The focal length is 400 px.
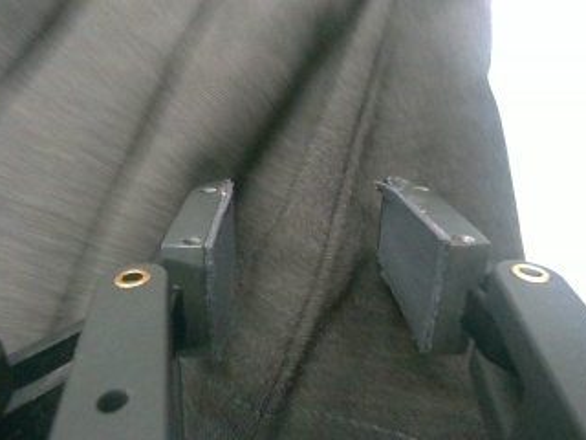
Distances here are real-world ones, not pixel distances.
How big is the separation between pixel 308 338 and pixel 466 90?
3.55 inches

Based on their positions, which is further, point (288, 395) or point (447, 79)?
point (447, 79)

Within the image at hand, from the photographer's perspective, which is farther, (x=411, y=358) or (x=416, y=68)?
(x=416, y=68)

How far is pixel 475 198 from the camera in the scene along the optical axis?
109 mm

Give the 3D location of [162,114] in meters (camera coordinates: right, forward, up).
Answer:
(-0.037, 0.110, 0.029)

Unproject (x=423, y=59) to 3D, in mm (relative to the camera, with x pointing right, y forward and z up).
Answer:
(43, 133, 53)

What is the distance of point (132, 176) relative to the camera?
10.3 centimetres

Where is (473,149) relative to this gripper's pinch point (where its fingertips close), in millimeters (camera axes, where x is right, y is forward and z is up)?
(47, 3, 27)

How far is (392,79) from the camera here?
0.426ft

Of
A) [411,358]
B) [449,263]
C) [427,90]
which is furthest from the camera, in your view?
[427,90]

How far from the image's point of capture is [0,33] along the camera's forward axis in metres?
0.120

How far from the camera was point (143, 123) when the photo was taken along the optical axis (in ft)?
0.357

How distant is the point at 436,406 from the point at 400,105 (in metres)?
0.086

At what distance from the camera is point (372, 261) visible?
107 millimetres

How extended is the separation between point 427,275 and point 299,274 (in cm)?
3.3

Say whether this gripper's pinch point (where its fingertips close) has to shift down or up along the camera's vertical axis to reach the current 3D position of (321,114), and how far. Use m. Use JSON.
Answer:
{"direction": "up", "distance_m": 0.038}

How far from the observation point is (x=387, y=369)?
0.097 meters

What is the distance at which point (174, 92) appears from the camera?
0.113 m

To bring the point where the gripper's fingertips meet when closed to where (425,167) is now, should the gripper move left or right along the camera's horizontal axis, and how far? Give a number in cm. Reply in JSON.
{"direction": "right", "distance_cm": 3.3}

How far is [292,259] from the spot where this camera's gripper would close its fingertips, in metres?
0.013

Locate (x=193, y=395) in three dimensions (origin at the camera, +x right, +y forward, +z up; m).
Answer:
(-0.023, 0.091, -0.040)

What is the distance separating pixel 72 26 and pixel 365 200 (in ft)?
0.371

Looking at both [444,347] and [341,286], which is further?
[341,286]

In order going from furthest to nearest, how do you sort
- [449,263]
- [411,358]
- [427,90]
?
1. [427,90]
2. [411,358]
3. [449,263]

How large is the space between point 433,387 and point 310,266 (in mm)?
40

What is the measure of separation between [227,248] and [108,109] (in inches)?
2.37

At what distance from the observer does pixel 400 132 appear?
0.399 feet
